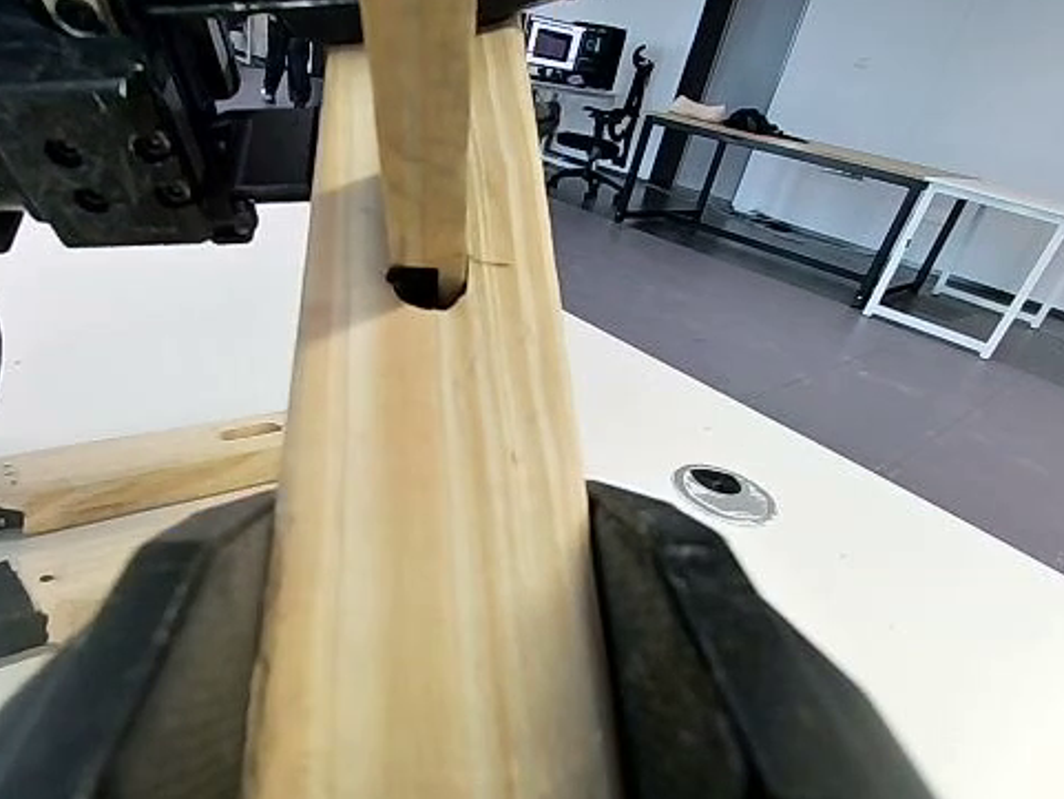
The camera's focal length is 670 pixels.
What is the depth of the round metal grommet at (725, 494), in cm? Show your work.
Actual size ~ 6.0 cm
Edges: (672, 477), (775, 511)
Apparent size = sqrt((775 - 672)**2 + (511 - 477)**2) = 108 px
Depth = focal length * actual size / apparent size = 670 * 6.0 / 108 = 37.2 cm
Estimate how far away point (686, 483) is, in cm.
39.6
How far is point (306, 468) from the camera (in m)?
0.090
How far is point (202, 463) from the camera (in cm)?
30.4
